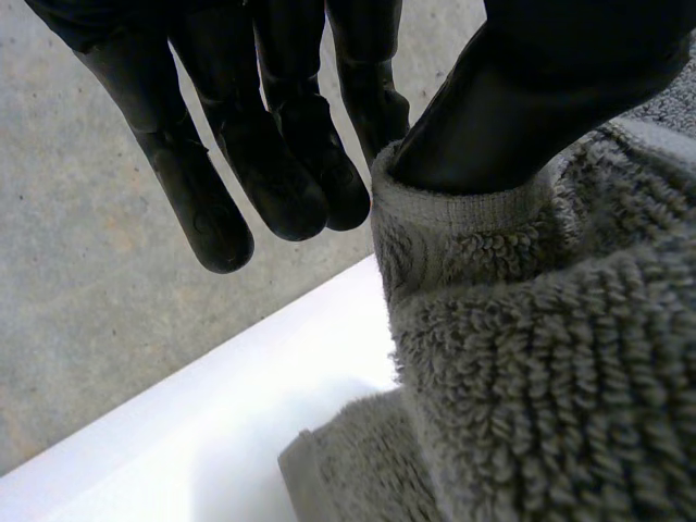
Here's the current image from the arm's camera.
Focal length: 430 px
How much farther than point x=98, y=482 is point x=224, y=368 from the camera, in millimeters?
99 mm behind.
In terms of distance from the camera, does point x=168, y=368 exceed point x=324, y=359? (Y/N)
Y
